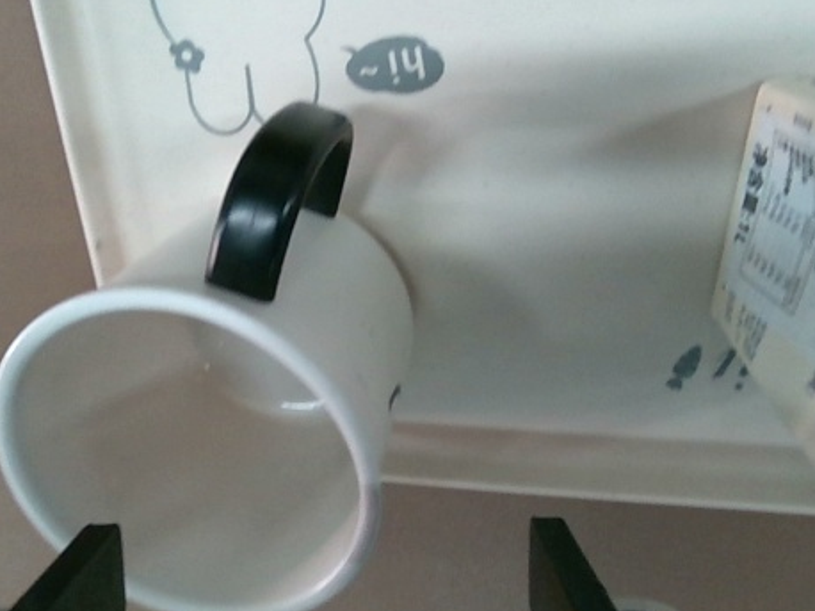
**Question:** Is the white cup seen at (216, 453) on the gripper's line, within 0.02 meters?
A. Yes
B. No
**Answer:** B

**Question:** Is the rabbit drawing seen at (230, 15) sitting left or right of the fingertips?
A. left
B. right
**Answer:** A

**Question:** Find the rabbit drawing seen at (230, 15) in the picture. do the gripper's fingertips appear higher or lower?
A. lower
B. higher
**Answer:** A

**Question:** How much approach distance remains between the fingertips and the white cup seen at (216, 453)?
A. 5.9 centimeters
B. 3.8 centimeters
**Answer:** A

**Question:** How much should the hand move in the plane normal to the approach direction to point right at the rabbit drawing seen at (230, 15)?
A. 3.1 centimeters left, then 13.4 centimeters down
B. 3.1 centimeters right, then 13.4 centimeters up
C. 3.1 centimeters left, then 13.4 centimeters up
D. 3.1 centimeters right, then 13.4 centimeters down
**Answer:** C

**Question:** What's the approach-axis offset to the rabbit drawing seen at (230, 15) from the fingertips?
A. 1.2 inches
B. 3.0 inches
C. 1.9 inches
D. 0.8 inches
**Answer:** C

